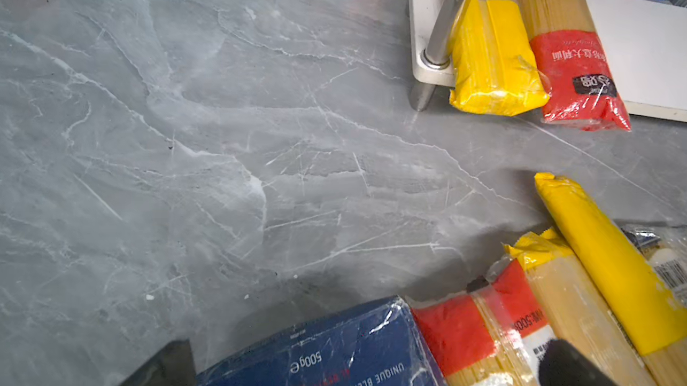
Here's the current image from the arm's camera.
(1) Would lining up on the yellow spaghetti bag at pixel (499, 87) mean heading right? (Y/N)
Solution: Y.
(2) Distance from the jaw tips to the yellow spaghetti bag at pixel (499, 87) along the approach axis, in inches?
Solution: 9.6 inches.
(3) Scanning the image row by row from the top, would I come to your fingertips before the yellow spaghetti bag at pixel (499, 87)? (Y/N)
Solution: N.
